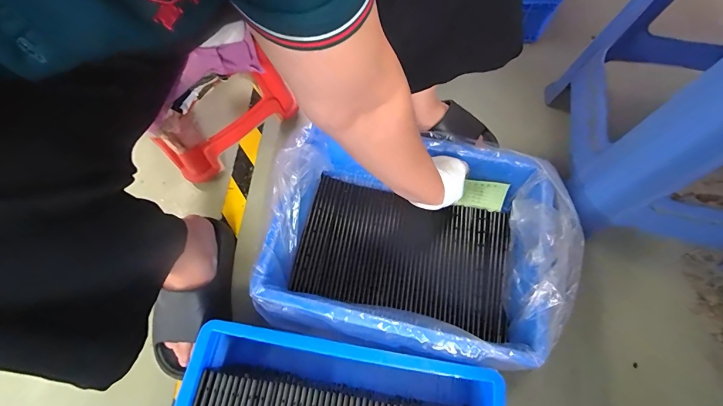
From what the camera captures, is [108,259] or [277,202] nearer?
[108,259]

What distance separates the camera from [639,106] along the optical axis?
661 mm

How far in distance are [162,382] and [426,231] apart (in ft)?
1.644

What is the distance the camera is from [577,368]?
1.706 ft

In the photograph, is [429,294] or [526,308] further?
[429,294]

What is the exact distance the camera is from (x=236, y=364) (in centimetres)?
51.4

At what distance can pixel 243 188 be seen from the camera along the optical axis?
66.7 cm

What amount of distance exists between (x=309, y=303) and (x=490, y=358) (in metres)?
0.248

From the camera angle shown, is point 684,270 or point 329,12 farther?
point 684,270

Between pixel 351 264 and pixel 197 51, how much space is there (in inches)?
15.77

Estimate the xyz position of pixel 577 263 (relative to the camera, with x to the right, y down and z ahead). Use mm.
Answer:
(306, 85, 480)

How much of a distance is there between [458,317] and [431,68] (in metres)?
0.381

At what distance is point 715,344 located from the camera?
1.738 ft

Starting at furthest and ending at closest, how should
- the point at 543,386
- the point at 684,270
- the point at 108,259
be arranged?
1. the point at 684,270
2. the point at 543,386
3. the point at 108,259

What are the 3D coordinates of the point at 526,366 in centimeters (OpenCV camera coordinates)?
(21.1, 20.9, 43.2)

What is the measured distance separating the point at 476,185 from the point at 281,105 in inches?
15.73

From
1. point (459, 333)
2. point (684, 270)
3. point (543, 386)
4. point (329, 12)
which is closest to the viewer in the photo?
point (329, 12)

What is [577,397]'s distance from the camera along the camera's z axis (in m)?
0.498

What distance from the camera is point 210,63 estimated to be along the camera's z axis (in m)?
0.485

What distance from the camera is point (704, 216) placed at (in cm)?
46.5

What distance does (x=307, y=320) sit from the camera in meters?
0.492

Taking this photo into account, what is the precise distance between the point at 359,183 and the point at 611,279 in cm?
47.5

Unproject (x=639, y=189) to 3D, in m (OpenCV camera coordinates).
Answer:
(0.389, -0.019, 0.473)
